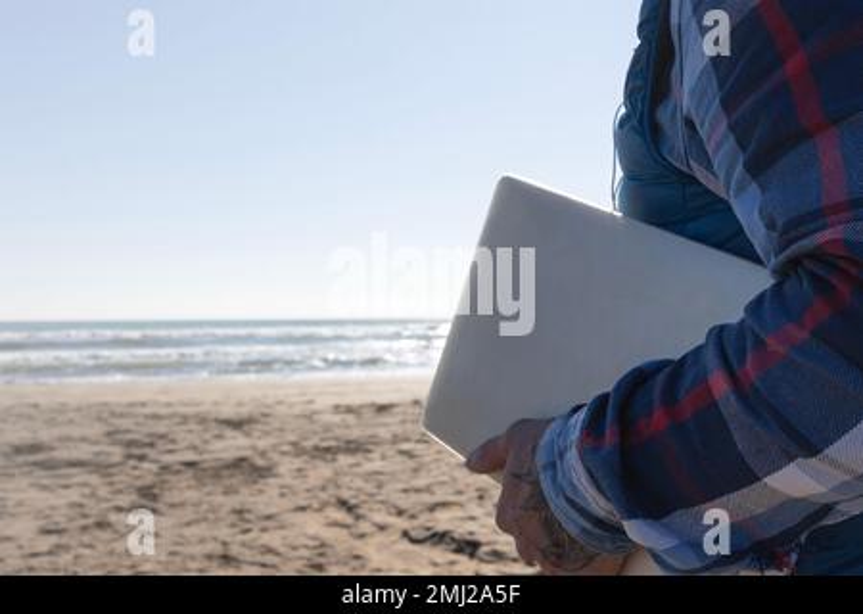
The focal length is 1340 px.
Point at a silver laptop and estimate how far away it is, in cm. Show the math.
Position in the image: (574, 309)
Edge pixels: (432, 386), (743, 259)
Apparent size = sqrt((743 - 432)^2 + (386 - 259)^2) = 336 px
Real size ≈ 27.9 cm
Depth = focal length * real size / apparent size = 1340 * 27.9 / 336 = 111.3 cm
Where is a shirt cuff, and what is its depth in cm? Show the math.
Position in the image: (578, 490)
Edge pixels: (549, 426), (606, 553)
Apparent size = sqrt((606 - 549)^2 + (553 - 426)^2) = 139 px
Real size ≈ 9.8 cm
Depth = focal length * real size / apparent size = 1340 * 9.8 / 139 = 94.5 cm
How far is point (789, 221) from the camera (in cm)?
81.0
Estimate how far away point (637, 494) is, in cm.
88.5
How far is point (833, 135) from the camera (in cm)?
79.3
